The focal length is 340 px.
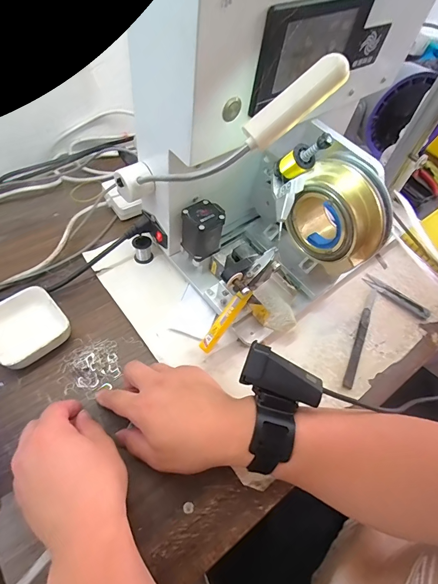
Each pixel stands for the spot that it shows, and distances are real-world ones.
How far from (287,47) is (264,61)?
24mm

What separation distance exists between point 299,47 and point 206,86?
0.089m

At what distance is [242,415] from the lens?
311 mm

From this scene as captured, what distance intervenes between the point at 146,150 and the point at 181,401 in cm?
27.8

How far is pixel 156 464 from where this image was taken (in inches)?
12.49

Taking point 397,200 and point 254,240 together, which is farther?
point 397,200

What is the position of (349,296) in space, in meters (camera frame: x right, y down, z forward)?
(0.194, 0.006, 0.510)

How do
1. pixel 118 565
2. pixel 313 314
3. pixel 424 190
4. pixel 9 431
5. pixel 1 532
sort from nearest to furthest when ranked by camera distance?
pixel 118 565, pixel 1 532, pixel 9 431, pixel 313 314, pixel 424 190

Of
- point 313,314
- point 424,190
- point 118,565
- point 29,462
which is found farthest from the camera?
point 424,190

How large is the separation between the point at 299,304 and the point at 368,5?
326 millimetres

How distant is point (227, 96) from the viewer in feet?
0.992

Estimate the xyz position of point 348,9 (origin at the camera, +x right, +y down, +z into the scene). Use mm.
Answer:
(115, -251, 303)

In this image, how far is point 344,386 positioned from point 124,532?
11.53 inches

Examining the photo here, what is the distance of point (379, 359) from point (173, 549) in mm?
329

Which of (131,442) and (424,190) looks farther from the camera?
(424,190)

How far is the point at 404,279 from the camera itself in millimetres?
540

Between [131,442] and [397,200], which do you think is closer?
[131,442]

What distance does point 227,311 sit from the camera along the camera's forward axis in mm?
380

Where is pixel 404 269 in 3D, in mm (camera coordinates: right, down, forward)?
(299, -37, 549)

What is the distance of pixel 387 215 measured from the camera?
0.341 m

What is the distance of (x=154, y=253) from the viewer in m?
0.507

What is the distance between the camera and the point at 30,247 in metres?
0.495

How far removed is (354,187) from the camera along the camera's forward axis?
0.339 meters
